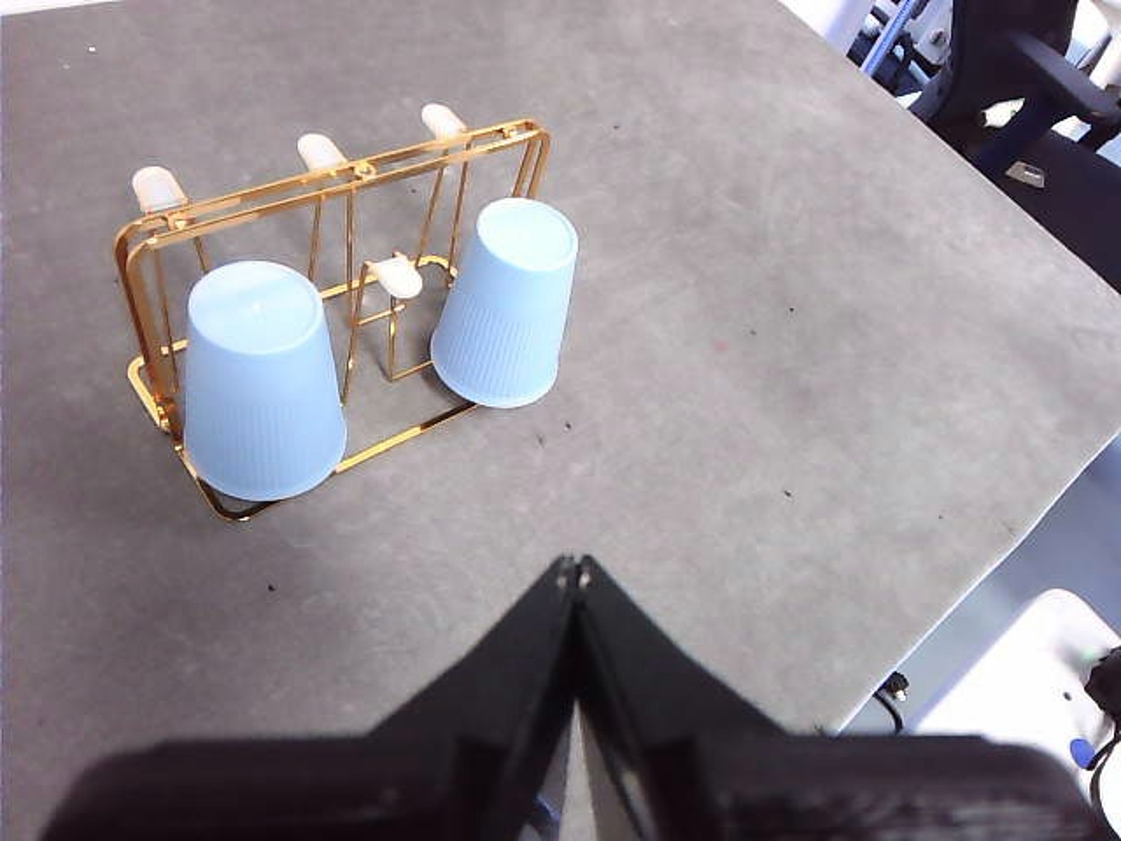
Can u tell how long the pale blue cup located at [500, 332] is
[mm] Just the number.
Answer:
127
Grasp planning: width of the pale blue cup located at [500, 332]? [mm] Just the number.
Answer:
68
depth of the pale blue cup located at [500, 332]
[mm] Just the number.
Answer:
450
